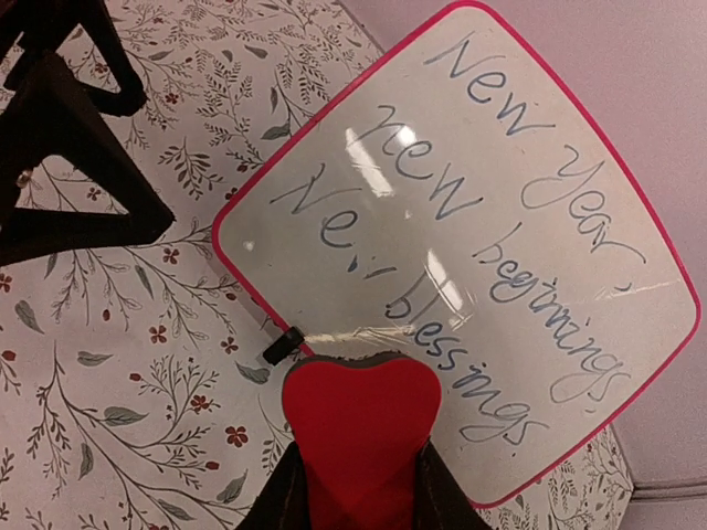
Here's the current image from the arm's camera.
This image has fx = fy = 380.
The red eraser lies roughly 1.9 centimeters from the fingertips.
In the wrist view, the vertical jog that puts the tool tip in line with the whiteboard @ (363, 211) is 1.1 centimeters up.
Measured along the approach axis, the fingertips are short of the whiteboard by 18.1 centimeters.
